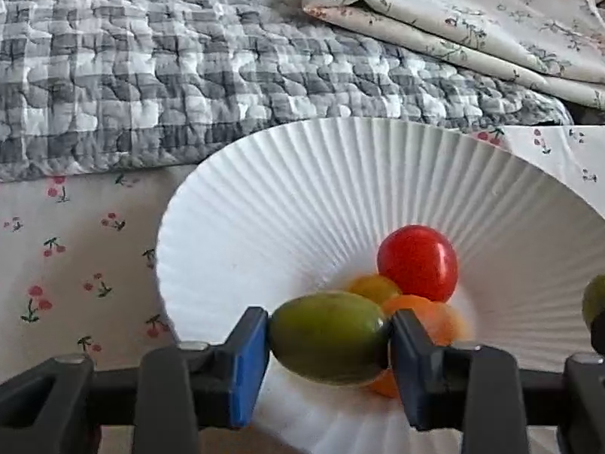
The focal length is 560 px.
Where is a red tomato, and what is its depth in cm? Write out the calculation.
Position in the image: (418, 263)
Opposite edges: (378, 250), (457, 270)
Span in the image = √((457 − 378)² + (270 − 250)²) = 81 px
True span ≈ 3.6 cm
Depth = focal length × true span ÷ span in the image = 560 × 3.6 ÷ 81 = 24.9 cm
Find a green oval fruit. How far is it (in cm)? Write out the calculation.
Position in the image: (329, 336)
Opposite edges: (327, 291), (327, 383)
Span in the image = 383 − 291 = 92 px
True span ≈ 2.4 cm
Depth = focal length × true span ÷ span in the image = 560 × 2.4 ÷ 92 = 14.6 cm
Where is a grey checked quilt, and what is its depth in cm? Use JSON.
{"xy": [38, 45], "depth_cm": 29.2}
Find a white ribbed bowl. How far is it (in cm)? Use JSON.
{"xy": [263, 196], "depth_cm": 26.4}
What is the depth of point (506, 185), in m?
0.29
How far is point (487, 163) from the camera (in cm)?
30.1
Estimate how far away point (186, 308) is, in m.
0.19
